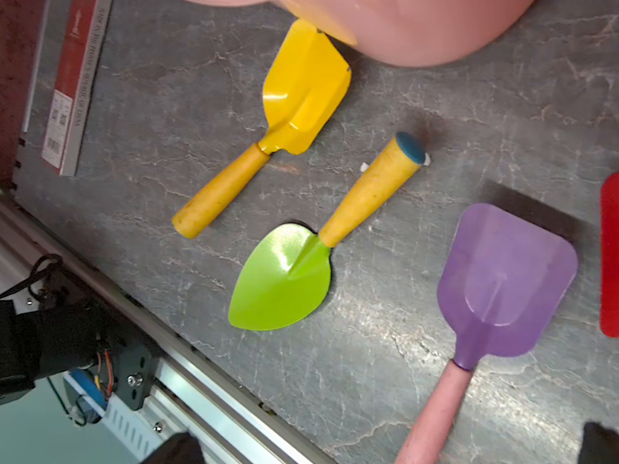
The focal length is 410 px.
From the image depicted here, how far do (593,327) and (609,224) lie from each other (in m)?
0.062

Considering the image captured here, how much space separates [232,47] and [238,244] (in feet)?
0.539

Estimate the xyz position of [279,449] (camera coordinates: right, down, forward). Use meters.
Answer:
(-0.022, 0.177, 0.371)

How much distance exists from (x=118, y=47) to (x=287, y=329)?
33.7cm

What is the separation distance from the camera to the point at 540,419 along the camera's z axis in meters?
0.240

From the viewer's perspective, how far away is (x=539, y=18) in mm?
231

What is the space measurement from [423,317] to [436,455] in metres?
0.084

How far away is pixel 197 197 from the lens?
37.1 centimetres

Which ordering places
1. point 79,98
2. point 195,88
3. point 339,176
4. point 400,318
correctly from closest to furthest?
point 400,318 < point 339,176 < point 195,88 < point 79,98

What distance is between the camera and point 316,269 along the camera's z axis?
33.2cm

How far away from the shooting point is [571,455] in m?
0.230

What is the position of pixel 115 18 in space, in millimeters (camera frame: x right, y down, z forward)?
(-200, -213, 477)

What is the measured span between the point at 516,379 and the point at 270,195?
0.235 metres

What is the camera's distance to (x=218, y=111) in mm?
394

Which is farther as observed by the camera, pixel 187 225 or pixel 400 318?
pixel 187 225

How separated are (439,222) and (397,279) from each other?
5.1 centimetres

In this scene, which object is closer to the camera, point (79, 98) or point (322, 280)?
point (322, 280)

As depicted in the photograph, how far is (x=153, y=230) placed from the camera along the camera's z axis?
451 millimetres

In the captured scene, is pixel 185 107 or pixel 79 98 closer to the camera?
pixel 185 107

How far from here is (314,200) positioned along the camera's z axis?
33.5 centimetres

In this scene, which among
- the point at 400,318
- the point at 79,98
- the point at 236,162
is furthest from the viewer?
the point at 79,98

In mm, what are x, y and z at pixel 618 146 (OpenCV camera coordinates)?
(181, -47, 209)

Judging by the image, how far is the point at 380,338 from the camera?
305 millimetres
